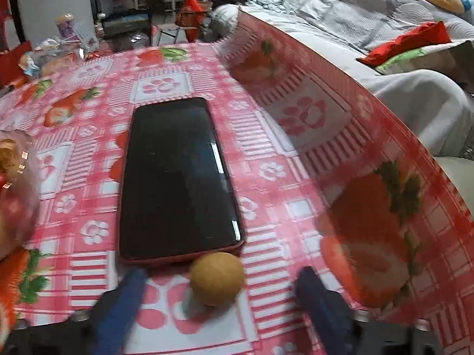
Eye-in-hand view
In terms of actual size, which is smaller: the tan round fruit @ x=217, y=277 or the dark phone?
The tan round fruit
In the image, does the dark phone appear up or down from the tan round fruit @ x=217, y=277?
Up
